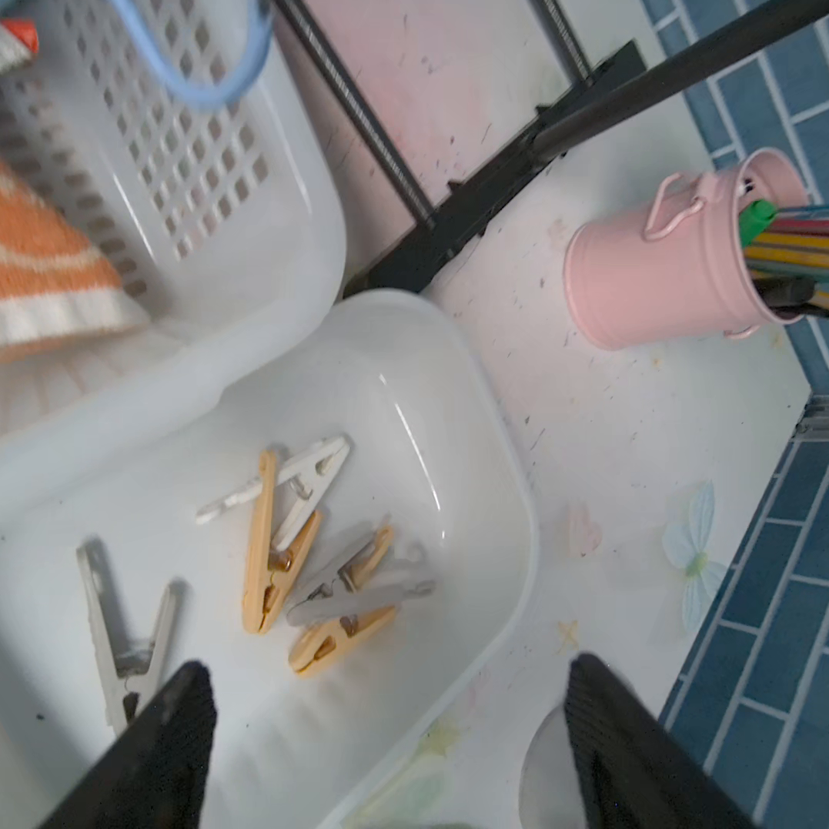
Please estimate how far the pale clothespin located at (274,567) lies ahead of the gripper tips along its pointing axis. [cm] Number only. 12.0
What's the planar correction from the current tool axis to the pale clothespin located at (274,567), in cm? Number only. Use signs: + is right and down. [-5.0, 9.4]
